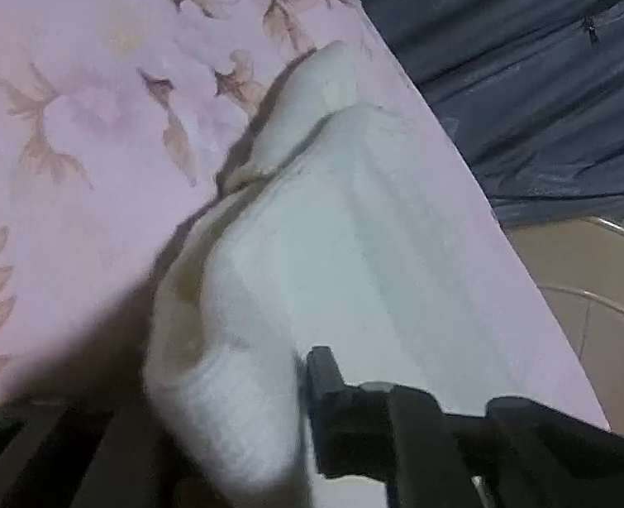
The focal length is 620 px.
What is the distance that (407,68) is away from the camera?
1471mm

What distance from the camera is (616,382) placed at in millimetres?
1806

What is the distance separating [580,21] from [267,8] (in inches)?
53.07

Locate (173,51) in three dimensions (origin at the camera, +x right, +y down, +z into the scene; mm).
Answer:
(-43, -62, 180)

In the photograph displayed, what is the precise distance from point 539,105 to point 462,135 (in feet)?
0.724

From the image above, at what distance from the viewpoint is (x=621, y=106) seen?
4.709 feet

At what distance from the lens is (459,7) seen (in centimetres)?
139.2

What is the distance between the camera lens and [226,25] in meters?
0.223

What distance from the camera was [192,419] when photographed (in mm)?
95

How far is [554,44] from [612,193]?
43.4cm

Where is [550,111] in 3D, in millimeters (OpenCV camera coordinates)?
(623, -361, 1487)

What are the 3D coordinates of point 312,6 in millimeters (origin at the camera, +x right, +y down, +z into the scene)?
(1, -130, 307)

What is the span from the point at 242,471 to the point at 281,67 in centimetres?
18.7

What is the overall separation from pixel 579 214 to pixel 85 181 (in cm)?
164.2

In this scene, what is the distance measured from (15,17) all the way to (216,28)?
0.360 ft

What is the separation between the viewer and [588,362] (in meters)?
1.791

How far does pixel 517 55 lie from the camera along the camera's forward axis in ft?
4.615

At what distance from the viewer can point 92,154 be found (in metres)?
0.125
